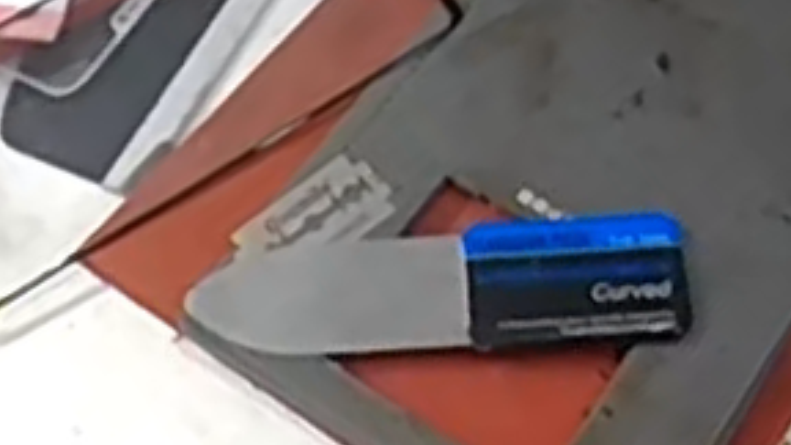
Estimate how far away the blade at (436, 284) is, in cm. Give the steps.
Endpoints: (187, 302), (688, 277)
Actual span: about 12.4 cm
Apparent span = sqrt((688 - 187)^2 + (302 - 277)^2) = 502 px
Focal length: about 1540 px
Depth = focal length * actual span / apparent span = 1540 * 12.4 / 502 = 38.0 cm
